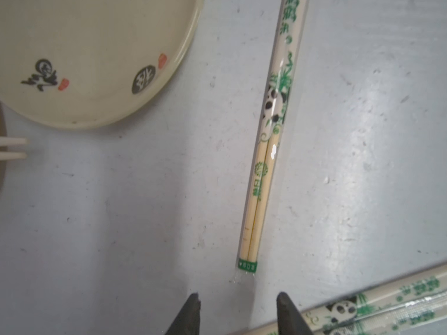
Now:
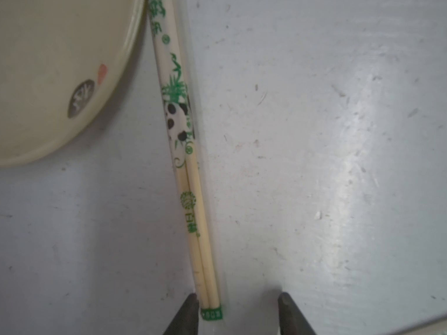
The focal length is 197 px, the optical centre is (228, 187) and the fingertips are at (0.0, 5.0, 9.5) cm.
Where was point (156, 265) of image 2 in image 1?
[191, 219]
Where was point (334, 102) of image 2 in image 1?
[342, 89]
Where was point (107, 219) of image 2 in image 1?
[152, 179]
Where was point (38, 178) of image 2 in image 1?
[99, 144]
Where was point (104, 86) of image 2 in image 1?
[166, 71]
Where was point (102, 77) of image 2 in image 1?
[162, 64]
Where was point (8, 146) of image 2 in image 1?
[83, 114]
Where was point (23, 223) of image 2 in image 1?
[82, 181]
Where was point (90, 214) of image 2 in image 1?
[139, 175]
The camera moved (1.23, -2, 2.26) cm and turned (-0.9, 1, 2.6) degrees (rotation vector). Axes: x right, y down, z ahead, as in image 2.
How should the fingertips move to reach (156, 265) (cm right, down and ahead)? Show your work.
In image 1: (191, 219)
Lens distortion: small
Without the rotation = (191, 219) rotated by (0.9, -1, -2.6) degrees = (189, 218)
Parallax in y = 218 - 265 = -47 px
Pixels from centre = 218 - 187 = 31 px
Depth = (focal length · move down - pixels from centre · move ahead) / parallax = (197 · (-2) - 31 · 2.26) / (-47) = (-394 - 70.06) / (-47) = -464.06 / (-47) = 9.9 cm
Right of the camera ≈ -3.6 cm
Down from the camera ≈ 3.6 cm
From the fingertips = (right, down, depth) - fingertips = (-3.6, 3.6, 9.9) - (0.0, 5.0, 9.5) = (-3.6, -1.4, 0.4) cm
Between the fingers? maybe
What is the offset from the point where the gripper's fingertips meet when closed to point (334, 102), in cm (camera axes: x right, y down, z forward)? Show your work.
In image 1: (342, 89)
Lens distortion: small, but non-square pixels can throw off triangulation
Estimated depth ≈ 8.2 cm
Right of the camera = (x - centre x) · depth / focal length = (334 - 228) · 8.2 / 197 = 4.4 cm
Down from the camera = (y - centre y) · depth / focal length = (102 - 187) · 8.2 / 197 = -3.5 cm
From the fingertips = (right, down, depth) - fingertips = (4.4, -3.5, 8.2) - (0.0, 5.0, 9.5) = (4.4, -8.5, -1.3) cm
Between the fingers? no
